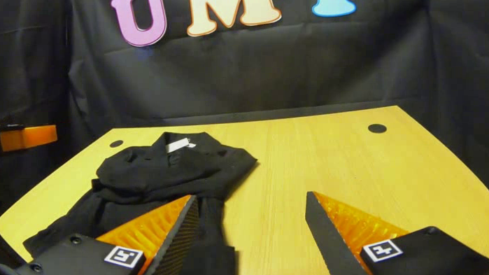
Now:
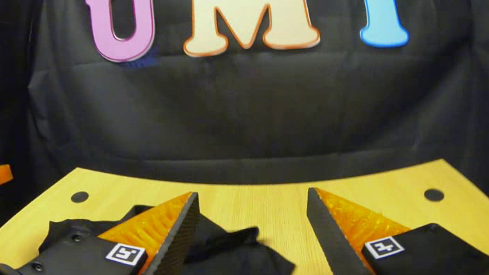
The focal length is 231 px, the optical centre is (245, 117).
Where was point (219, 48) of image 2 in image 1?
[211, 29]
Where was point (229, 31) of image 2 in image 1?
[217, 17]
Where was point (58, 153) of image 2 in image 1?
[93, 123]
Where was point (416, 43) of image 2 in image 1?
[363, 11]
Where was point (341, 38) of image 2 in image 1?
[297, 14]
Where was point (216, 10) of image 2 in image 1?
[206, 4]
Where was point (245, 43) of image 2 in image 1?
[228, 24]
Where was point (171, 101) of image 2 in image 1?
[182, 70]
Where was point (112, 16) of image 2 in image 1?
[134, 14]
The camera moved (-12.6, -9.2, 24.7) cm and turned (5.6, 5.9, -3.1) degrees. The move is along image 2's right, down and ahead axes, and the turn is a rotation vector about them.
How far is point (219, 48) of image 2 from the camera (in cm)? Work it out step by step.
Match in image 1: (211, 29)
Lens distortion: too large to triangulate
Estimated depth ≈ 58.5 cm
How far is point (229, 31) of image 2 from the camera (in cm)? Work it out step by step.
Match in image 1: (217, 17)
Lens distortion: too large to triangulate
Estimated depth ≈ 56.7 cm
